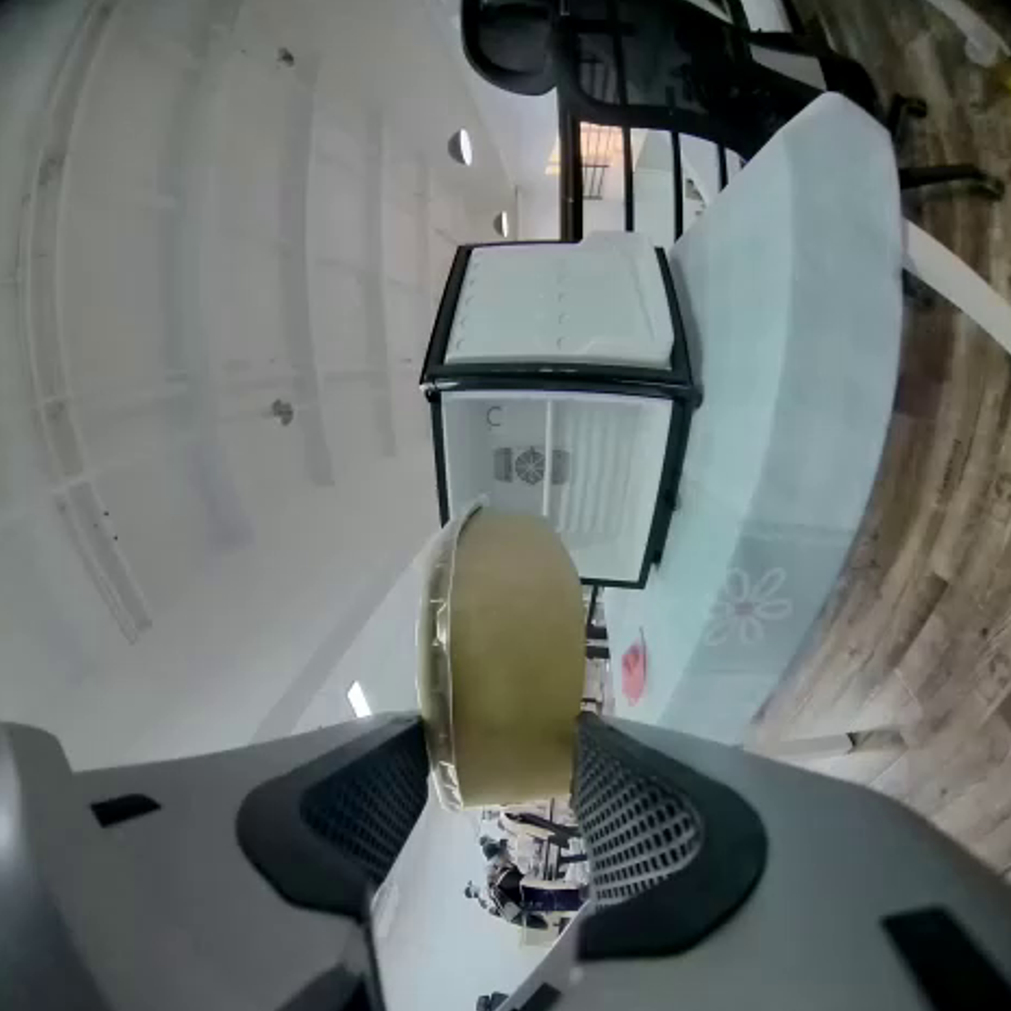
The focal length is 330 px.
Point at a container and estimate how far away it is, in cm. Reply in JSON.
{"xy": [505, 648], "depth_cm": 9.4}
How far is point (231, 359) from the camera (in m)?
1.651
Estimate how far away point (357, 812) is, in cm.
6.6
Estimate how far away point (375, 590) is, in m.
2.086
